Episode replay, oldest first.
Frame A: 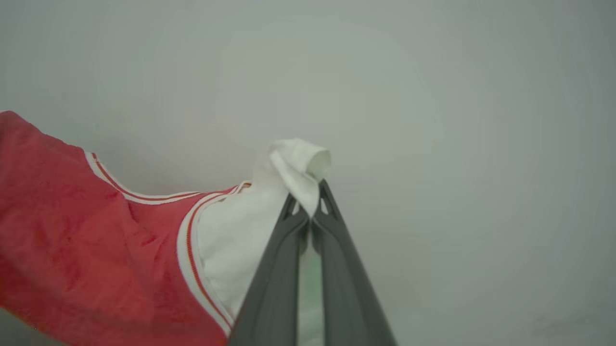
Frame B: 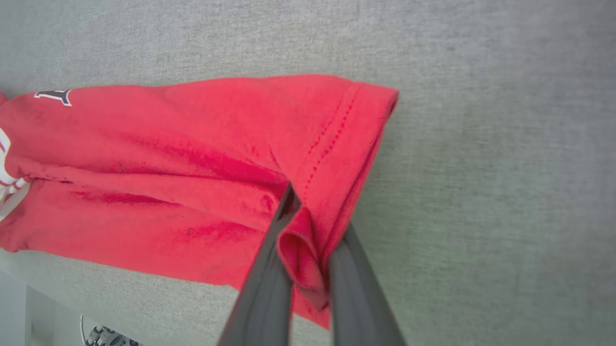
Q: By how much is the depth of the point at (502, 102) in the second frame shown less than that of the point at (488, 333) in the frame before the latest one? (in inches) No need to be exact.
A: 10 inches
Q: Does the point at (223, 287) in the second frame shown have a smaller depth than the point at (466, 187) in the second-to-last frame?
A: yes
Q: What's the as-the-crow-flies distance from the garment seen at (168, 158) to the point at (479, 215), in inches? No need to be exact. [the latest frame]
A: 7 inches
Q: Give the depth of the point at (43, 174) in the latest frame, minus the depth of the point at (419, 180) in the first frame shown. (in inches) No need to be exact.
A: -3 inches
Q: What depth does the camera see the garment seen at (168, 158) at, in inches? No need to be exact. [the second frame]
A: 6 inches
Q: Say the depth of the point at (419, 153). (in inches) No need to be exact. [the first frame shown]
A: 10 inches
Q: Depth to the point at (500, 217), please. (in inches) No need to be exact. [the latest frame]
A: 4 inches
